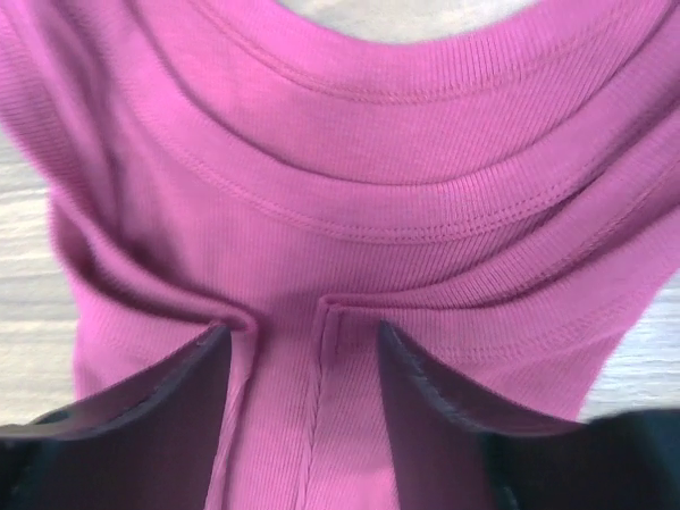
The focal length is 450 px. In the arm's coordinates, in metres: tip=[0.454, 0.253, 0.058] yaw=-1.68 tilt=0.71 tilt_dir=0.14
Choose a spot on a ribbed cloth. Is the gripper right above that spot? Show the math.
Ribbed cloth: at (279, 176)
Spot straight below the gripper: (314, 320)
Error right in the picture ≈ -0.011 m
Error up in the picture ≈ 0.051 m
Picture right, in the arm's axes = (cos(yaw), sin(yaw)) = (cos(-1.68), sin(-1.68)) = (-0.109, -0.994)
Picture up, in the arm's axes = (-sin(yaw), cos(yaw)) = (0.994, -0.109)
Move = error right * picture right + error up * picture up = -0.011 * (-0.109, -0.994) + 0.051 * (0.994, -0.109) = (0.052, 0.005) m
Target = tip + move = (0.454, 0.253) + (0.052, 0.005) = (0.506, 0.258) m
Length of the move = sqrt(0.052^2 + 0.005^2) = 0.052 m
Lined up (within 0.02 m)? 0.052 >= 0.02, so no
